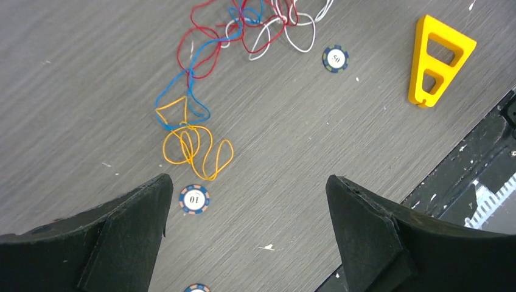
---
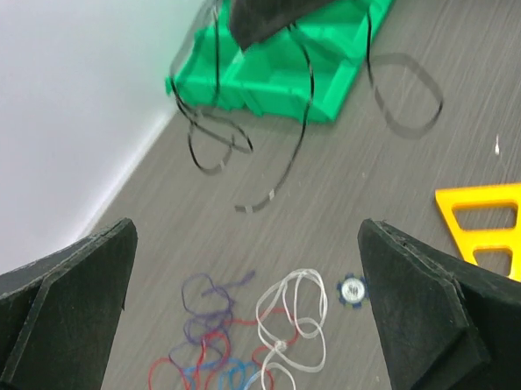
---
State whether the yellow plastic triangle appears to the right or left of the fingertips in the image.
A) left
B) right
B)
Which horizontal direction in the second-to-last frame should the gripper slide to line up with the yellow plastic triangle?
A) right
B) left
A)
